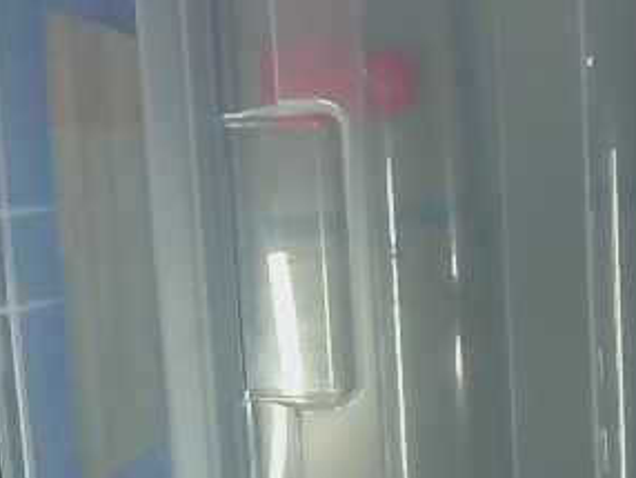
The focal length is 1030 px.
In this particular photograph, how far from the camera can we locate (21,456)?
30.4cm

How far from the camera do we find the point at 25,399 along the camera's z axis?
0.301 meters

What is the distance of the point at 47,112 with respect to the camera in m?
0.320

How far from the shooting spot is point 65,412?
322 millimetres
